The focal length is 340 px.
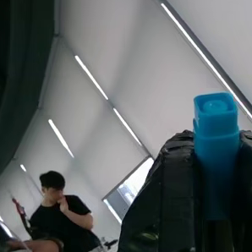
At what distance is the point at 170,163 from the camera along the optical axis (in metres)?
0.078

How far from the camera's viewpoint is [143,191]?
7.2 centimetres

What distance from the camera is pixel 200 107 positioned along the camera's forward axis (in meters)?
0.079

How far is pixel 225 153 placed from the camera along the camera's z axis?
7.7cm

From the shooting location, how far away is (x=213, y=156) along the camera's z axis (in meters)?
0.078

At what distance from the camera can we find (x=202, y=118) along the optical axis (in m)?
0.076

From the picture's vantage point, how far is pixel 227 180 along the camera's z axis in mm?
80

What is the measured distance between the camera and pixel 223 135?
7.6cm

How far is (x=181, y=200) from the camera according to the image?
0.214ft
